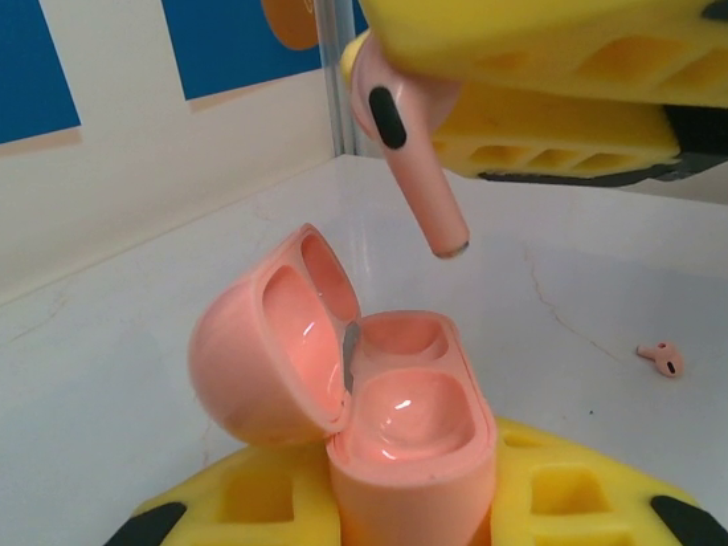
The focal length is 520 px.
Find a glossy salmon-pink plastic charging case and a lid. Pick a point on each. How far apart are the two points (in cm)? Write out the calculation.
Glossy salmon-pink plastic charging case: pixel (413, 436), depth ≈ 6.7 cm
Lid: pixel (266, 367), depth ≈ 5.5 cm
Offset in the image plane ≈ 1.9 cm
Depth offset = 6.7 - 5.5 = 1.2 cm
Distance = √(offset in the image plane² + depth offset²) = √(1.9² + 1.2²) = 2.2 cm
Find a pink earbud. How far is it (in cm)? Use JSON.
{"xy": [399, 106], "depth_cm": 6.5}
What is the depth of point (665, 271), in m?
0.444
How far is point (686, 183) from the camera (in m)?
0.621
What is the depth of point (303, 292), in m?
0.079
